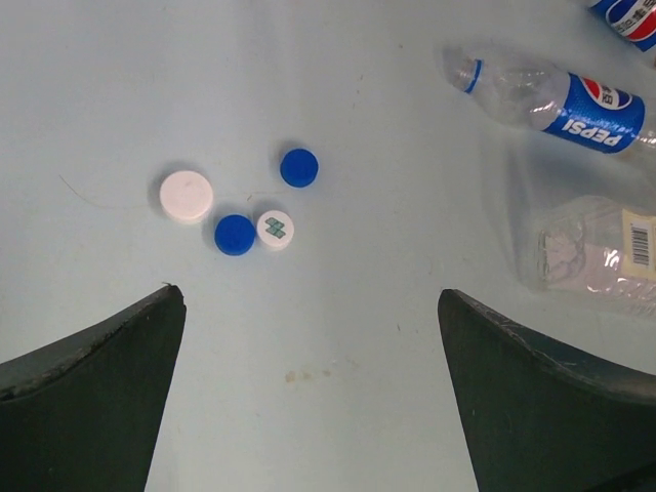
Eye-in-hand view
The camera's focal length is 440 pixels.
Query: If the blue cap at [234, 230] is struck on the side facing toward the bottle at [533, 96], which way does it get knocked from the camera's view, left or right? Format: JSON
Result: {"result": "left"}
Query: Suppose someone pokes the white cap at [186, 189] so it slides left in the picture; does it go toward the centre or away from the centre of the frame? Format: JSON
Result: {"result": "away from the centre"}
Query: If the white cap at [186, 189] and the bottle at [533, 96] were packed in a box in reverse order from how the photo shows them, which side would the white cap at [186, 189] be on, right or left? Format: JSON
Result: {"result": "right"}
